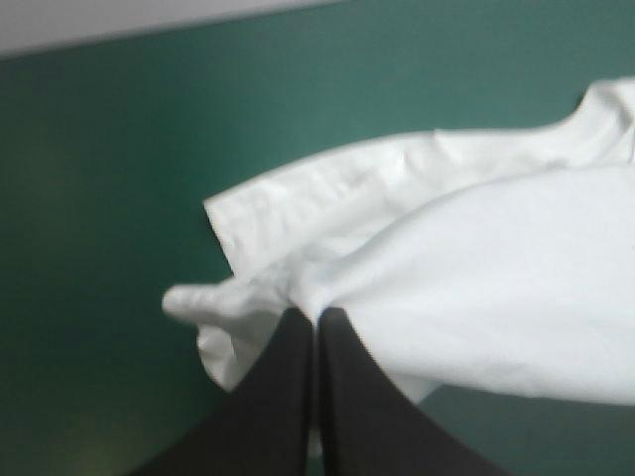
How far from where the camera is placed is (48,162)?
0.368 metres

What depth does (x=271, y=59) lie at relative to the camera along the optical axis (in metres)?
0.400

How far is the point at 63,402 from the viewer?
31.5 cm

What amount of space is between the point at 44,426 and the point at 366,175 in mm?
264

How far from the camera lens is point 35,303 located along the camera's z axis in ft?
1.095

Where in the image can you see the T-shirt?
(476, 288)

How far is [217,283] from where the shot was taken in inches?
13.32

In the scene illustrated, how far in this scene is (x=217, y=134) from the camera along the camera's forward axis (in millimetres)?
377

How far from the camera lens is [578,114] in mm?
376

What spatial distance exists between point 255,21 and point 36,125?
0.624ft

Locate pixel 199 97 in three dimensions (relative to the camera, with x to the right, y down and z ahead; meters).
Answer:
(-0.089, -0.092, 0.388)

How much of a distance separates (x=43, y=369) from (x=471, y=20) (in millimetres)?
416

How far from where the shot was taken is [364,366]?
3.48 inches

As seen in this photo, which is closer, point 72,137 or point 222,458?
point 222,458

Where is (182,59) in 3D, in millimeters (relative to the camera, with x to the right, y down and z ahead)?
(-106, -125, 399)

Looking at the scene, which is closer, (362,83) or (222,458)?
(222,458)
